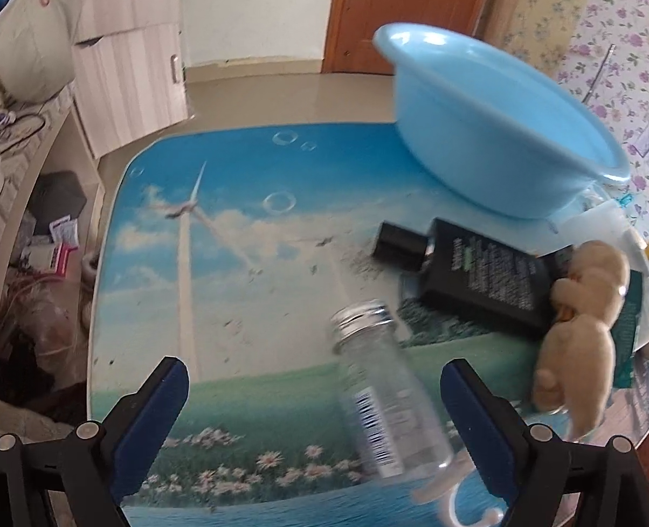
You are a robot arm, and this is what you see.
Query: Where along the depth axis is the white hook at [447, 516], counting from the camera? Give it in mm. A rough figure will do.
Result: 109 millimeters
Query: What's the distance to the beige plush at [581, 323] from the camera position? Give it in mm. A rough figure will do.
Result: 136 millimeters
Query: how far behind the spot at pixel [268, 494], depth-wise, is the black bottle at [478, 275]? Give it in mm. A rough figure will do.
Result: 56 millimeters
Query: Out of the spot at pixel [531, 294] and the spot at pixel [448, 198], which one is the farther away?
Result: the spot at pixel [448, 198]
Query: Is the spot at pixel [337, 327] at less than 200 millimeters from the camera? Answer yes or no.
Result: yes
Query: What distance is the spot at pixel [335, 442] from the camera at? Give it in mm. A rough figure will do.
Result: 135 millimeters
